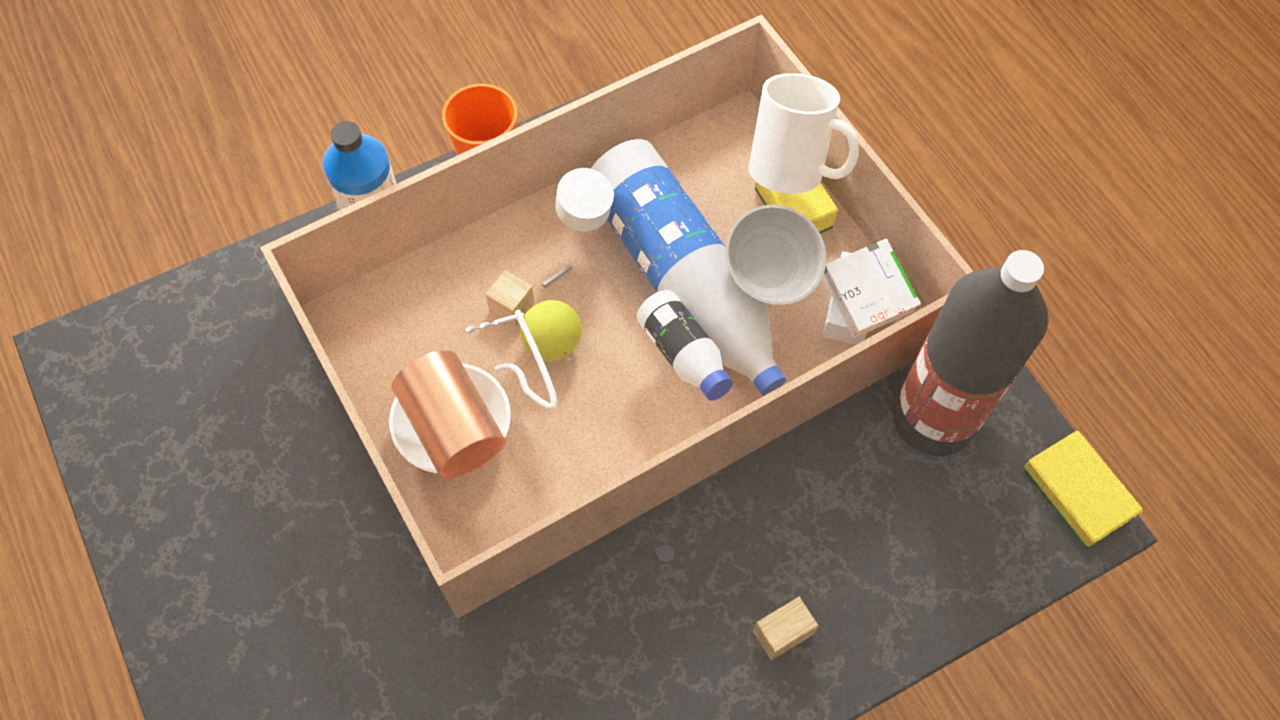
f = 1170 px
wondering how long the mug at 448,414 is
(A) 12.3 cm
(B) 22.1 cm
(C) 6.9 cm
=> A
Would you say the mug at 448,414 is wider than 2.8 cm?
(A) Yes
(B) No
=> A
open gripper how much for the bowl at 775,254?
(A) 6.5 cm
(B) 10.1 cm
=> B
How distant is the mug at 448,414 from the bottle at 972,355?
(A) 101.8 cm
(B) 217.2 cm
(C) 22.4 cm
(D) 47.7 cm
=> D
